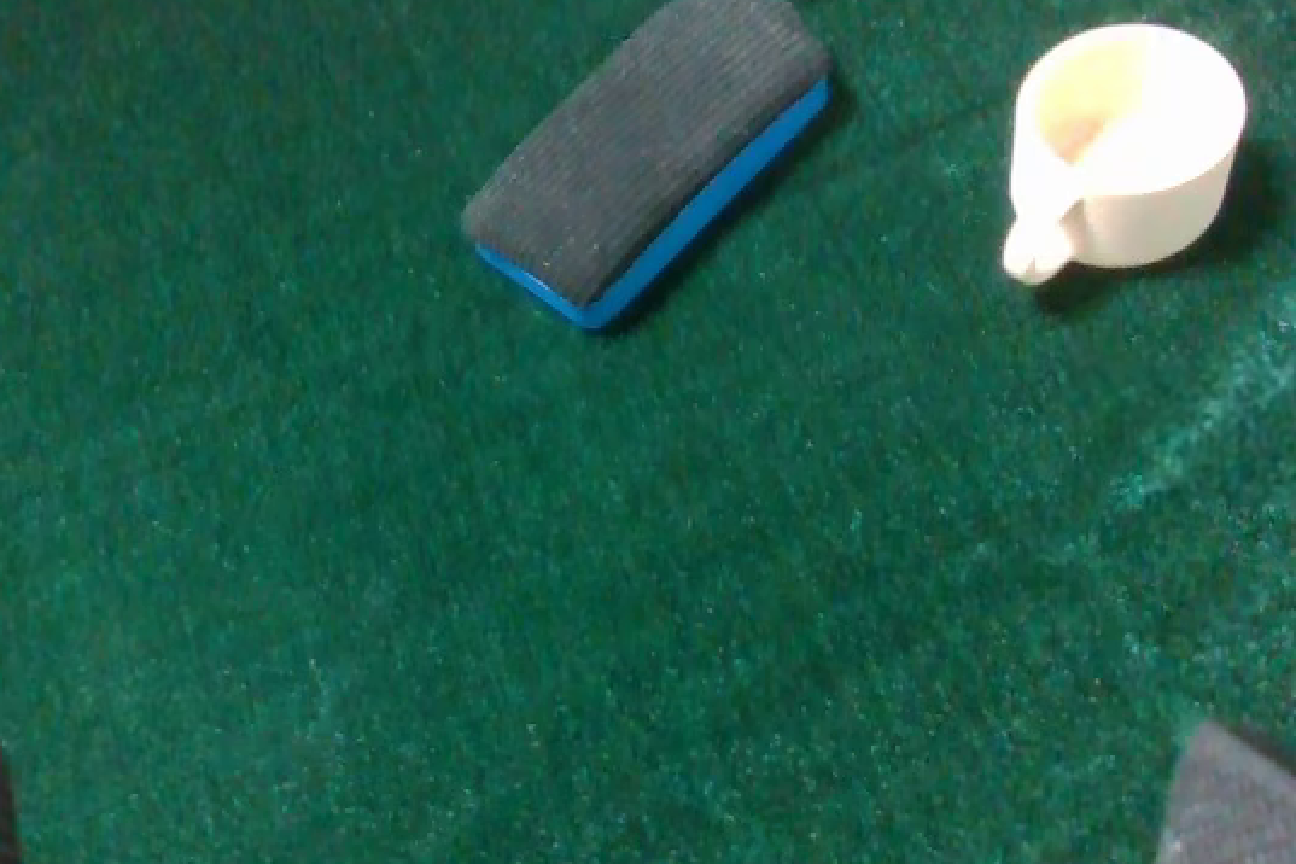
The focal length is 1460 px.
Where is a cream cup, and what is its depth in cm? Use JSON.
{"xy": [1121, 143], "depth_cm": 39.1}
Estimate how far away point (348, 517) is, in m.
0.397
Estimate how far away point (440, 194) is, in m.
0.449
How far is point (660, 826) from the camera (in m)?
0.335
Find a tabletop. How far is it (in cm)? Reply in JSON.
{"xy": [358, 614], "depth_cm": 38.1}
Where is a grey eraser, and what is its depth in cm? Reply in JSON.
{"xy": [650, 155], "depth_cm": 40.8}
